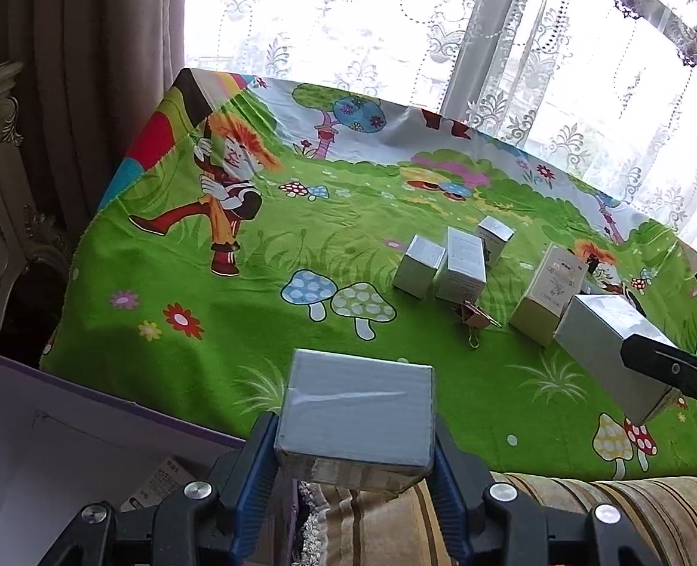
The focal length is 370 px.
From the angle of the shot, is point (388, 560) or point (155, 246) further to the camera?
point (155, 246)

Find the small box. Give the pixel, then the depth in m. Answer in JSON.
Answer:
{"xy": [355, 412], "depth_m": 0.098}

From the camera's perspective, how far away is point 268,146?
50.7 centimetres

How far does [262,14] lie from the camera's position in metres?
0.567

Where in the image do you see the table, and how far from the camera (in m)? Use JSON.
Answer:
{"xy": [211, 352], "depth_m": 0.257}

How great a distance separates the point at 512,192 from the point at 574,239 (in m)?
0.140

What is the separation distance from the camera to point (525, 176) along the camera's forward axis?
2.116 ft

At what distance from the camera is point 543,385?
1.003 feet

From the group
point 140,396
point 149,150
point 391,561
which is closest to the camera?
point 391,561

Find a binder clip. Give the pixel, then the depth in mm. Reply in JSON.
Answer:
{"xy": [475, 317], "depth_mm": 318}

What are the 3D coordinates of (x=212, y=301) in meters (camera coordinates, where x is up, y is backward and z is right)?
(-0.014, -0.296, -0.114)

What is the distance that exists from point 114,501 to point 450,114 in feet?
2.791

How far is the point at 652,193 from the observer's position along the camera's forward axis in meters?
0.691

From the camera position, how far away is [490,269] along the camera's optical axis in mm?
418

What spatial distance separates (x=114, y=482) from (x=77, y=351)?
0.448ft

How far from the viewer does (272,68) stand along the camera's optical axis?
0.638m

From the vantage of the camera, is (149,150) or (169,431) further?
(149,150)

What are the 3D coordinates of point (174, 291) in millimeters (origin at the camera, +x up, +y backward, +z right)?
(-4, -276, -141)

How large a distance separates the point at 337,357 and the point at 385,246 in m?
0.305

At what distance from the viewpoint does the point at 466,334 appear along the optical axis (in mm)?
330
